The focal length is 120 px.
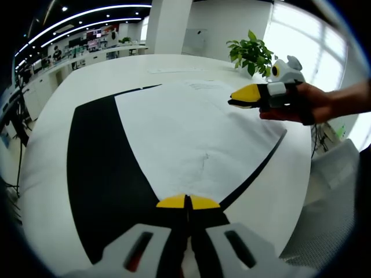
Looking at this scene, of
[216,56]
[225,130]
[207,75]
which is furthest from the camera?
[216,56]

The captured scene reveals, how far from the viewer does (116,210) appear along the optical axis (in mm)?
96

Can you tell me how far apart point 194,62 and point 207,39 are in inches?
100.35

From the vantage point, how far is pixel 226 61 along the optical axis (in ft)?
7.412

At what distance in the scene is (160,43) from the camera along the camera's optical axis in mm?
2044

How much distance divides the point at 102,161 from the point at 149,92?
0.198m

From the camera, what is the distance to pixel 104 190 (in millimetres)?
107

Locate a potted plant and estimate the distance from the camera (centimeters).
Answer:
[249,53], 61.2 centimeters

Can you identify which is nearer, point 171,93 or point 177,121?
point 177,121

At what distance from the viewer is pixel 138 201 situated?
4.32 inches

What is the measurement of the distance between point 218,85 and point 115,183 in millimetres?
392

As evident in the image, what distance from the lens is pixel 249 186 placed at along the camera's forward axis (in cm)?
14.4

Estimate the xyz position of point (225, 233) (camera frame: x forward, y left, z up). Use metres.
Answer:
(0.051, -0.022, -0.054)

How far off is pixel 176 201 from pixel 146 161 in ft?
0.224

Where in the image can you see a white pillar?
(170,26)

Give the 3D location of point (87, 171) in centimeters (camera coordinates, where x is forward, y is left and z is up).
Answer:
(11.5, 13.0, -4.2)

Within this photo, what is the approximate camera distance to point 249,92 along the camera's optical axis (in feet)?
0.565

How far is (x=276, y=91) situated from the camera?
0.149m

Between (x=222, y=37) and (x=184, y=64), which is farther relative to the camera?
(x=222, y=37)
